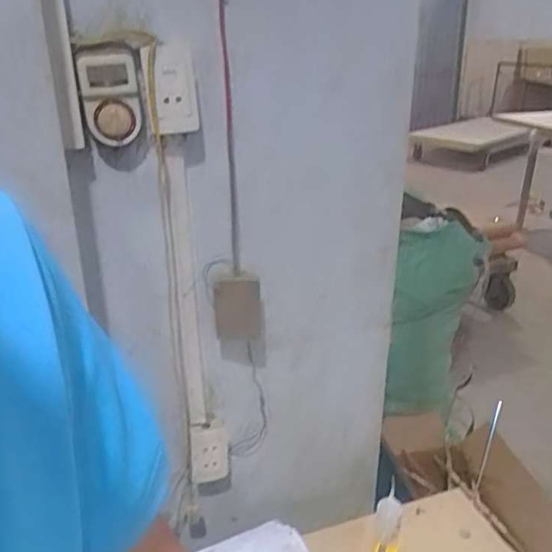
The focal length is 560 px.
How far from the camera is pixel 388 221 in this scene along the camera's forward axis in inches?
38.49

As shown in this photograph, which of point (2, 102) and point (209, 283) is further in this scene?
point (209, 283)

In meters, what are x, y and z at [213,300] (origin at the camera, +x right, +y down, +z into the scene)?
(-0.107, 0.041, 0.961)

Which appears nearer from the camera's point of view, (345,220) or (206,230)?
(206,230)

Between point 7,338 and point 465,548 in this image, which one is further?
point 465,548

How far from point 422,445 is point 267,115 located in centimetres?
112.3

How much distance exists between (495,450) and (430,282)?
0.52 metres

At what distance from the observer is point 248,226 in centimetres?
120.2

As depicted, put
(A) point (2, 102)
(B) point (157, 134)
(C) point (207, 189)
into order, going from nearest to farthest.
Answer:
1. (A) point (2, 102)
2. (B) point (157, 134)
3. (C) point (207, 189)

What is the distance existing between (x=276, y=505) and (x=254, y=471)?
0.10m

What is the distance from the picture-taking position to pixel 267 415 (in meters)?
1.15

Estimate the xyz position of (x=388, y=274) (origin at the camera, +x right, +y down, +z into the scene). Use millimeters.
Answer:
(215, -3, 1064)

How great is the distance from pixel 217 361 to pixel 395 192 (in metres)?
0.43

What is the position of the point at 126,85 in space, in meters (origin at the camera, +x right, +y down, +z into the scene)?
(-0.206, -0.262, 0.770)

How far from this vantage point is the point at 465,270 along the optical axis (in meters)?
1.62

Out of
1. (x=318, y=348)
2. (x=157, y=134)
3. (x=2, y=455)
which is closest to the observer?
(x=2, y=455)

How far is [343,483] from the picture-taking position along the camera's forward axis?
1280 mm

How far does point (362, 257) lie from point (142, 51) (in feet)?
1.72

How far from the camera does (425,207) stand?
73.26 inches

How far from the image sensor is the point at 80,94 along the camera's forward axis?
0.77 metres

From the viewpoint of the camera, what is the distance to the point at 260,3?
86.0cm

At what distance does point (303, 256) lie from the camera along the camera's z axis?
115.6 centimetres

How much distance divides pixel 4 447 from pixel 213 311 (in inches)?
28.90
